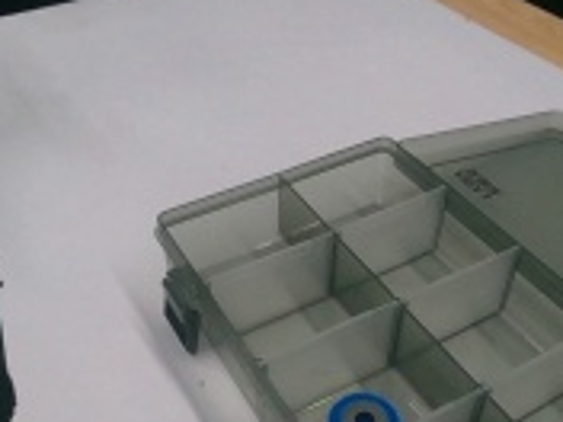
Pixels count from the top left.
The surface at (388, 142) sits thirty-six centimetres from the camera.
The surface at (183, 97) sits forty-eight centimetres from the camera.
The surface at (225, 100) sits forty-seven centimetres from the camera.
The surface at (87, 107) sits forty-seven centimetres from the camera.
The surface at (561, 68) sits fifty centimetres from the camera.
